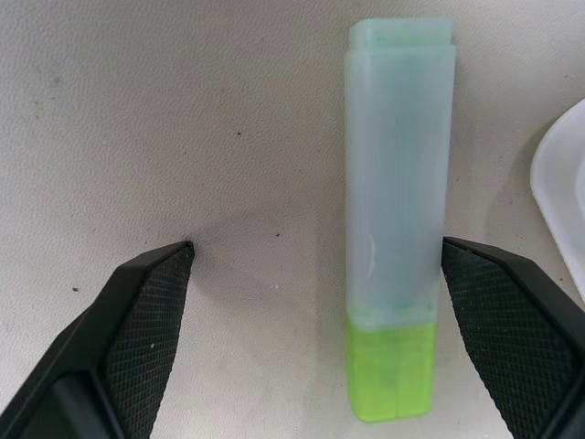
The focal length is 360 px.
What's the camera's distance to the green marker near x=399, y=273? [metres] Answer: 0.091
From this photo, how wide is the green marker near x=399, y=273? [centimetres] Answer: 2.4
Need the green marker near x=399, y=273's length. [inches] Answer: 4.1
